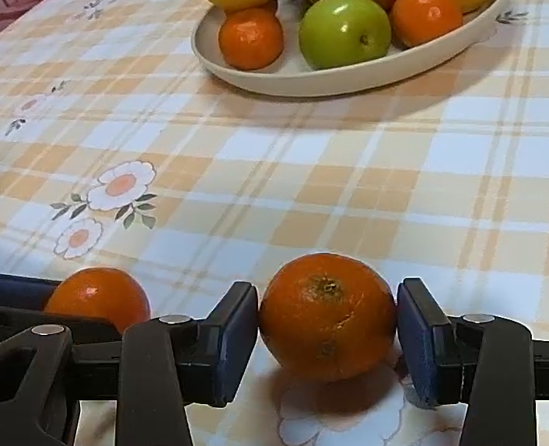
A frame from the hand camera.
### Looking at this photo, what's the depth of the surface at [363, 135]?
roughly 26.5 cm

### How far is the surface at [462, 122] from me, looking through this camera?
roughly 25.0 cm

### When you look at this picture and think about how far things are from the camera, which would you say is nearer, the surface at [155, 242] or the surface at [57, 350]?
the surface at [57, 350]

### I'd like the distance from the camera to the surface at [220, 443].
roughly 17.4 cm

